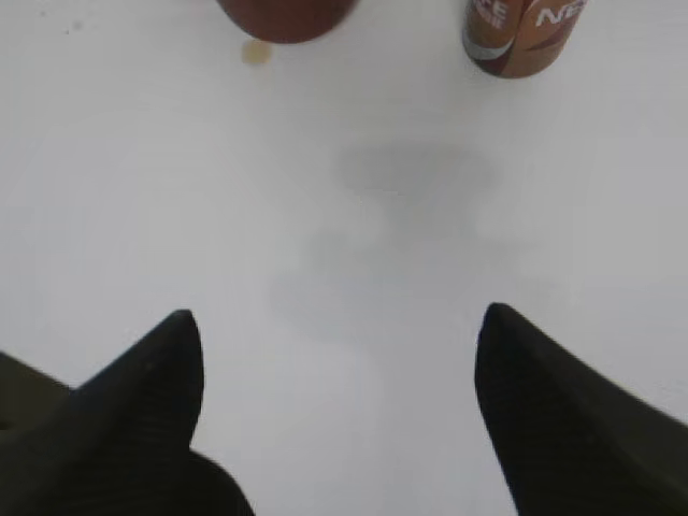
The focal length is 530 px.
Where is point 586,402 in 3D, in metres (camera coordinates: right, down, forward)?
(0.035, 0.024, 0.078)

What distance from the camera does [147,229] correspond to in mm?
302

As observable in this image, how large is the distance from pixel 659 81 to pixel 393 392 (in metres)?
0.221

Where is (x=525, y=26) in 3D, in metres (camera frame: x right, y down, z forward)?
(0.085, -0.101, 0.254)

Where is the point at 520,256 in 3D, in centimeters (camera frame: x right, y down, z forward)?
(9.1, 0.9, 27.7)

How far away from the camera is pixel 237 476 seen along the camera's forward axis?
0.268 meters

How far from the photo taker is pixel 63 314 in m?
0.296

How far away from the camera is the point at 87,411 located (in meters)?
0.077

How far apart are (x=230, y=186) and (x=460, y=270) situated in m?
0.137

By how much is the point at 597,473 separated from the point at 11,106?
37.0cm

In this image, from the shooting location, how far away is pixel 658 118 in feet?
0.937

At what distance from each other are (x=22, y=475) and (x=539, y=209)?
264 millimetres

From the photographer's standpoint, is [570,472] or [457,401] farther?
[457,401]

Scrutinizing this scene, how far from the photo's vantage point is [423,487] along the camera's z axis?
0.259m

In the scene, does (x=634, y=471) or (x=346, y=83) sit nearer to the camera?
(x=634, y=471)

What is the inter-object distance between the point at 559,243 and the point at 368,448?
14.4cm

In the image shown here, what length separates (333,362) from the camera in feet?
0.902

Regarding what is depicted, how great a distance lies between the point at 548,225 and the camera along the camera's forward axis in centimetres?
27.9

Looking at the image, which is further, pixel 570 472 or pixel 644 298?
pixel 644 298

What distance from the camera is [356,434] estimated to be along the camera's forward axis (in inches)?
10.48

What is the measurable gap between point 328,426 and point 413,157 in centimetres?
15.1
